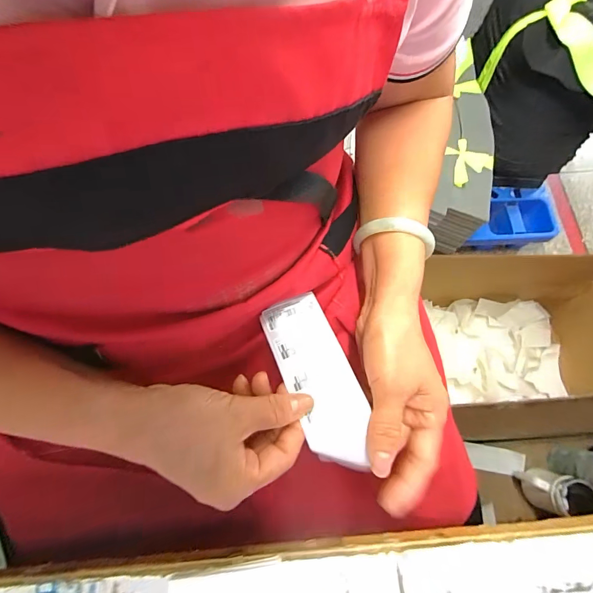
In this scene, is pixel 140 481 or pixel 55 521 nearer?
pixel 55 521

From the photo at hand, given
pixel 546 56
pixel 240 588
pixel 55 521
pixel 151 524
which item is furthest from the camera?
pixel 546 56

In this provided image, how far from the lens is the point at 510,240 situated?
1085mm

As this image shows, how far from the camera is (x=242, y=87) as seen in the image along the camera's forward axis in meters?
0.155

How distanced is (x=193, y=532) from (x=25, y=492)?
0.609 feet

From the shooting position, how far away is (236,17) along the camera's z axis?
5.41 inches

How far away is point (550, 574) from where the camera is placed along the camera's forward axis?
0.265 metres

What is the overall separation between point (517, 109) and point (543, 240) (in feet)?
1.408

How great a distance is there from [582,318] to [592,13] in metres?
0.694

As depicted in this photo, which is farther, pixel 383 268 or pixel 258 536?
pixel 258 536

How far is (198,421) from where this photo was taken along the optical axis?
0.739 ft

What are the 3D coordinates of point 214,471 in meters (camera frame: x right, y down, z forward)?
(-0.049, 0.104, 0.218)

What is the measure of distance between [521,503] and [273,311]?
0.826 meters

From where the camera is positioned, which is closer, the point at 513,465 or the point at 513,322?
the point at 513,465

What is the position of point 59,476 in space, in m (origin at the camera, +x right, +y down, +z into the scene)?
(-0.262, 0.197, 0.406)

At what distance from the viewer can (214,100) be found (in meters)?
0.155

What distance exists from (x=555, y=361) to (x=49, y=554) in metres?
1.197

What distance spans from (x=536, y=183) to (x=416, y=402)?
109.2cm

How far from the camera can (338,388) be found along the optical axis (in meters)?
0.273

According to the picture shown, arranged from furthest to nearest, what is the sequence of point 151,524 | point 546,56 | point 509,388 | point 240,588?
point 509,388 > point 546,56 > point 151,524 > point 240,588

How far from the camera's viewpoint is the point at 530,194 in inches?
41.03

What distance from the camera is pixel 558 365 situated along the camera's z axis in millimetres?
1009

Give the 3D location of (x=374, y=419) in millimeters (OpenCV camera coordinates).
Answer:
(56, 87, 254)
